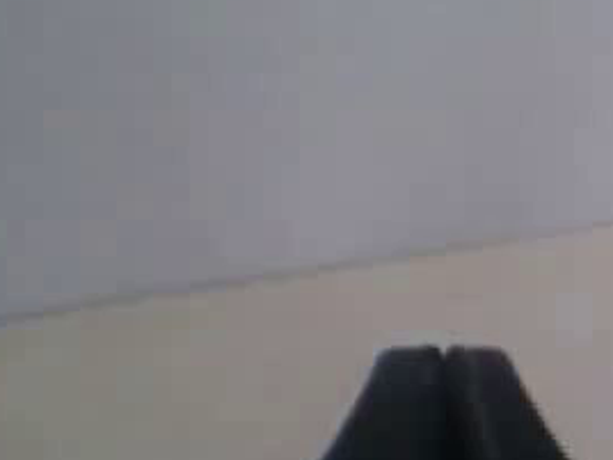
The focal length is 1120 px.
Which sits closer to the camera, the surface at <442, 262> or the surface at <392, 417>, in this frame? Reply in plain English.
The surface at <392, 417> is in front.
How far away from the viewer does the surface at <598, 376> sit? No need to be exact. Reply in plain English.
64 cm from the camera.
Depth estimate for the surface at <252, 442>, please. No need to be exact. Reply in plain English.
I'd say 57 cm.
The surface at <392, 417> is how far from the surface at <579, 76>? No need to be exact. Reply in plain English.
Looks like 60 cm.
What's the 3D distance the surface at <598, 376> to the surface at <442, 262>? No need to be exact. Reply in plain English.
Roughly 13 cm in a straight line.
